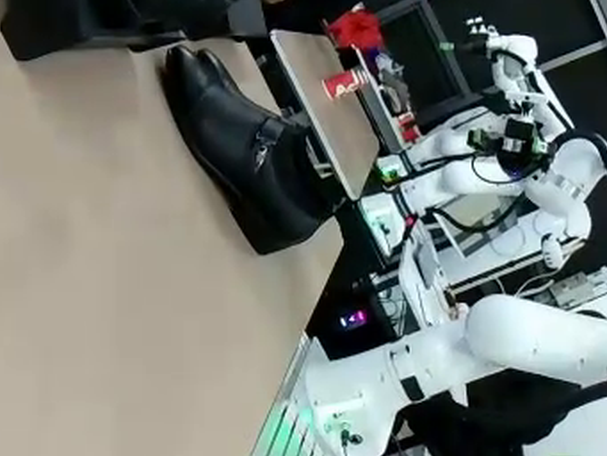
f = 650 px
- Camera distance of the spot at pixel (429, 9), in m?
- 4.453 meters.
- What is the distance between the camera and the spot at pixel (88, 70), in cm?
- 57.4 centimeters.
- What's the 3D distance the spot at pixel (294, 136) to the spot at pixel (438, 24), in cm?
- 408.0 centimeters.
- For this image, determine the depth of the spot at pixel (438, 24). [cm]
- 448.3 centimeters.
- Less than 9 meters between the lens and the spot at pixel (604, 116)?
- Yes.
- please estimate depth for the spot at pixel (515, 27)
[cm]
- 433.7 centimeters.
